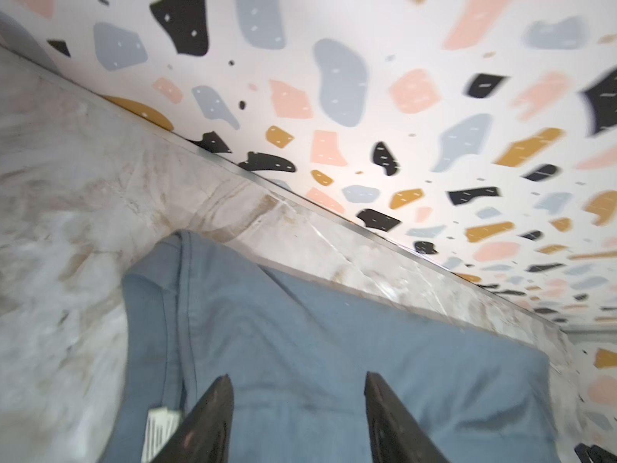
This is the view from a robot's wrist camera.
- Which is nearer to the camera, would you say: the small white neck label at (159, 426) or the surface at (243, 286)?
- the small white neck label at (159, 426)
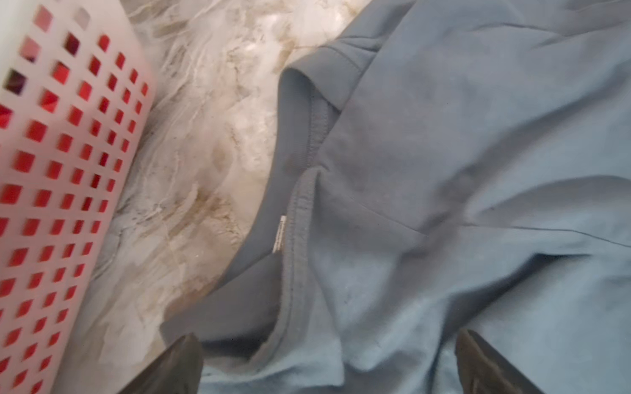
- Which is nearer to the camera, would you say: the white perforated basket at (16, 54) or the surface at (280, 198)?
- the white perforated basket at (16, 54)
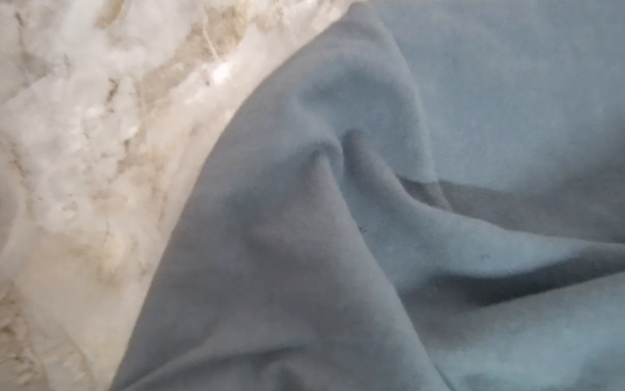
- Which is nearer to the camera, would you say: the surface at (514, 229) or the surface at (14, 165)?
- the surface at (14, 165)
